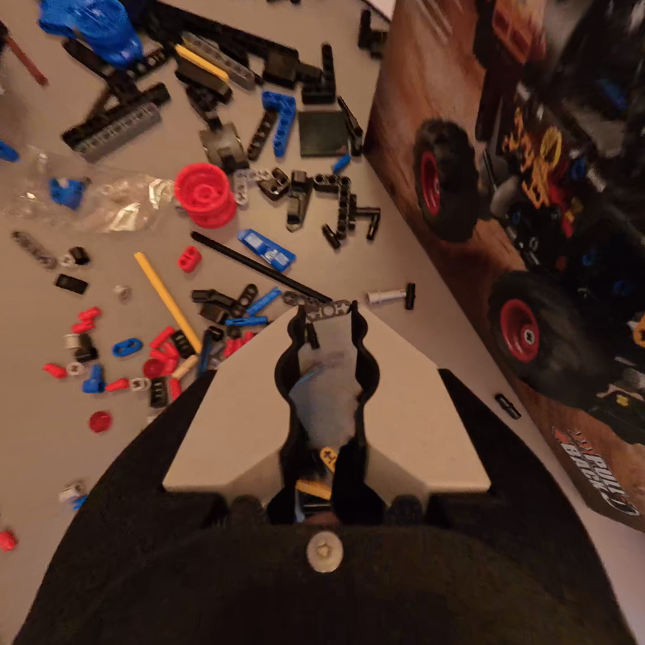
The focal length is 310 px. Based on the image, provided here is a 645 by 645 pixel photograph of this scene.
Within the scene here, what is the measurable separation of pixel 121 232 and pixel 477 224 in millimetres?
200

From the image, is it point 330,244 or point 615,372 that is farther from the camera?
point 330,244

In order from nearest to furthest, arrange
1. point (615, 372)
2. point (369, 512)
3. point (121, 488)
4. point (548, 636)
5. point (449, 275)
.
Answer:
point (548, 636) < point (121, 488) < point (615, 372) < point (369, 512) < point (449, 275)

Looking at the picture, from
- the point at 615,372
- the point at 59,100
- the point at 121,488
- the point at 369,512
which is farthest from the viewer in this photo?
the point at 59,100

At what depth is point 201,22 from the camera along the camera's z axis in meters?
0.220

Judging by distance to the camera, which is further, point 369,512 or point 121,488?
point 369,512

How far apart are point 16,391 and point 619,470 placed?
12.17 inches

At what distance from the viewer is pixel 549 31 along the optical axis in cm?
8.9

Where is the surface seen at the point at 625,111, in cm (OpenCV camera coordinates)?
(7.9, -5.4, 8.1)

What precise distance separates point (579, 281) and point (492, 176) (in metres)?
0.053

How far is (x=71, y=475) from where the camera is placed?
165mm

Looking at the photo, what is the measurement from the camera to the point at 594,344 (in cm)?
11.9

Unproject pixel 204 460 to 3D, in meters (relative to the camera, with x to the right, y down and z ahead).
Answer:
(-0.026, 0.030, 0.066)

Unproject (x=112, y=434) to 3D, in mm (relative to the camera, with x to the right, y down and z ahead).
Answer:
(-116, 62, 170)

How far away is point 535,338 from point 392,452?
0.118 m

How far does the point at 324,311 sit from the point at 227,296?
0.070 meters

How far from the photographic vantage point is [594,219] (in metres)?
0.099

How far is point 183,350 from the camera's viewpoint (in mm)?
178

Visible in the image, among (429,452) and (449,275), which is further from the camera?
(449,275)

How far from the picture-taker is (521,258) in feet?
0.433

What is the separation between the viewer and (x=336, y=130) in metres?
0.212

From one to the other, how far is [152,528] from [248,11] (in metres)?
0.311

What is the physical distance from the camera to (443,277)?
193 millimetres
